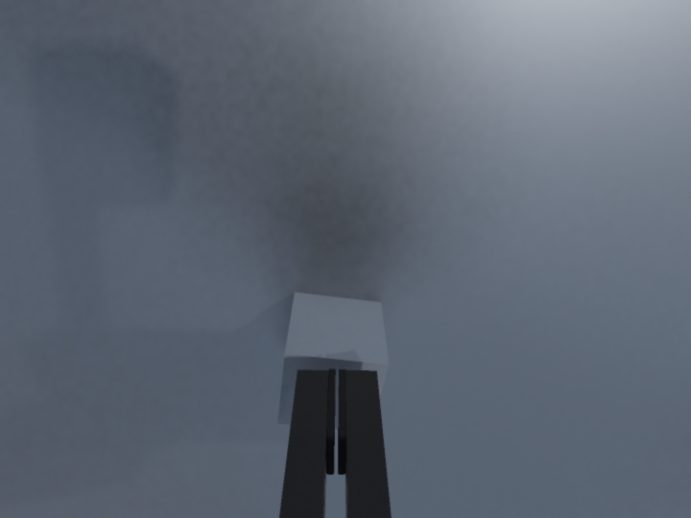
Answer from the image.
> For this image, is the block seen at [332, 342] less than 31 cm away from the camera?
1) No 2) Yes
2)
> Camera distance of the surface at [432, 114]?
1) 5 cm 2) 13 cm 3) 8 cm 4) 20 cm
2)
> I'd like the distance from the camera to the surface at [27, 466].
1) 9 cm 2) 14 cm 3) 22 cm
3)
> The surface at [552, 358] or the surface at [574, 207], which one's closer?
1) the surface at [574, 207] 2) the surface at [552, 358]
1)
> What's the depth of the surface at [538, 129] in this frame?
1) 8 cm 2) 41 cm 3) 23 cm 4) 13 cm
4)
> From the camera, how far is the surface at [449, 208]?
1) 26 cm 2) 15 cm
2)
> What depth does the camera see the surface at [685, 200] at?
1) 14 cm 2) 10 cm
1)
